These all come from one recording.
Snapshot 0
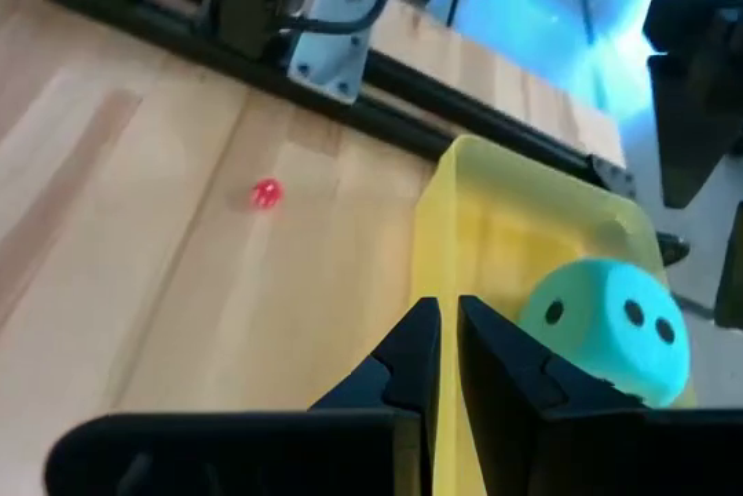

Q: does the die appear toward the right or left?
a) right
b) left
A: a
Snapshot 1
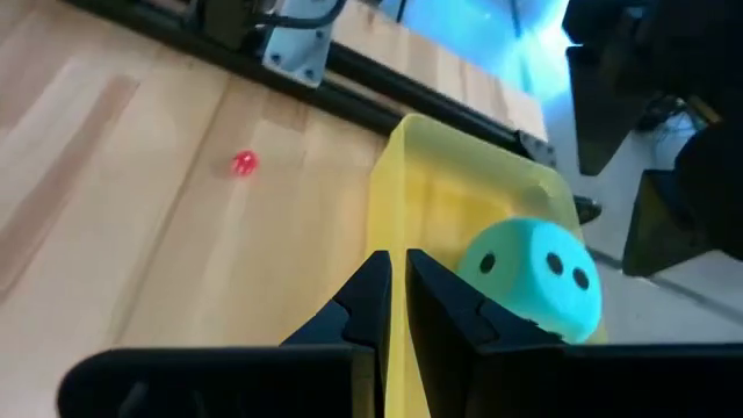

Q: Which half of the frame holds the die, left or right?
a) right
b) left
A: a
